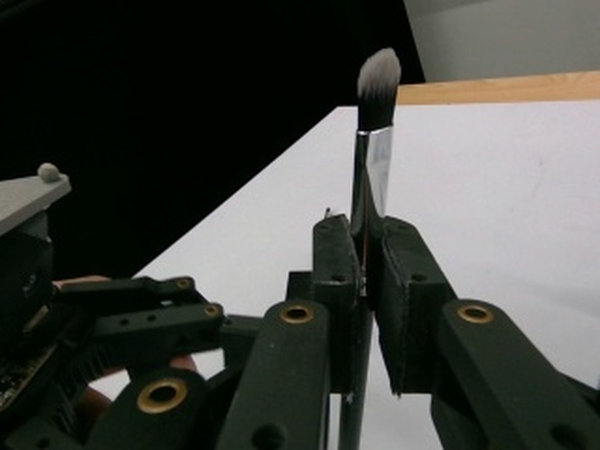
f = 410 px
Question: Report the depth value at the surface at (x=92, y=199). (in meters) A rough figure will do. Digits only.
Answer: 0.99

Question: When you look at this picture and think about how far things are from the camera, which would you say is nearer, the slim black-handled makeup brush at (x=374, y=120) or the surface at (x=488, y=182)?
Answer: slim black-handled makeup brush at (x=374, y=120)

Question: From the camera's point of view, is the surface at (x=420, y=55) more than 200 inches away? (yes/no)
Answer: No.

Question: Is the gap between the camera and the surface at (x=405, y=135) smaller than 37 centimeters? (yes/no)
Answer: No.

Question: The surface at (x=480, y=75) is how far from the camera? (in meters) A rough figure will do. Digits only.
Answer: 1.53

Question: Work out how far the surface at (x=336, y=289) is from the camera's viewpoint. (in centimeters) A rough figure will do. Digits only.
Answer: 8

